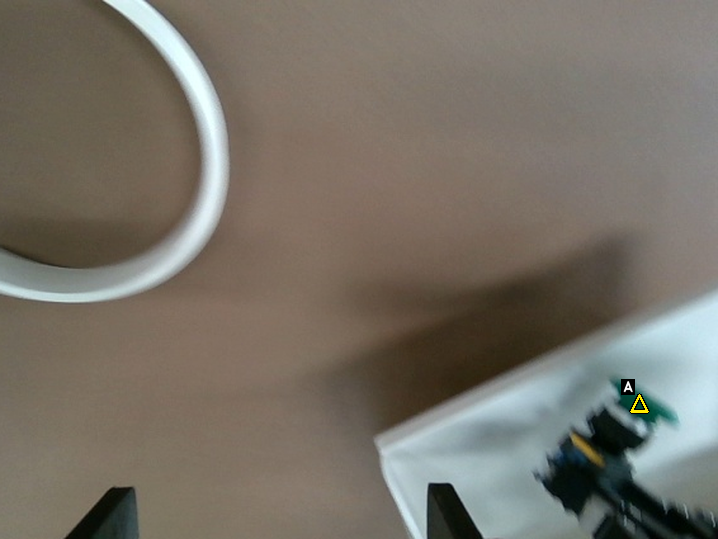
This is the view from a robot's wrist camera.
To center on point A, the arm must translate right.
